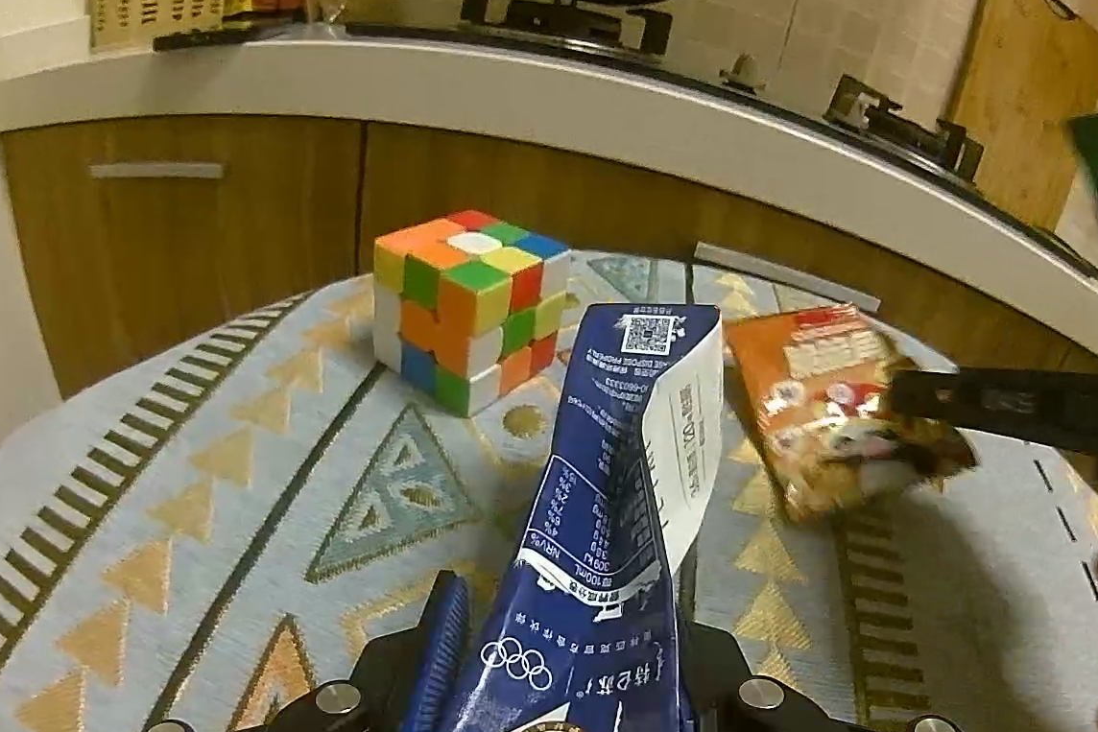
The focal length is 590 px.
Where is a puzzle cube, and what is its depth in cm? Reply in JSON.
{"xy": [469, 291], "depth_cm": 18.9}
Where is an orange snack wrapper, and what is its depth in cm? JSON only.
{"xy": [817, 369], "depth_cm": 24.1}
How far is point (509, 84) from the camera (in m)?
0.298
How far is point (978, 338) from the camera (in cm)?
38.2
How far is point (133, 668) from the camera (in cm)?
12.3
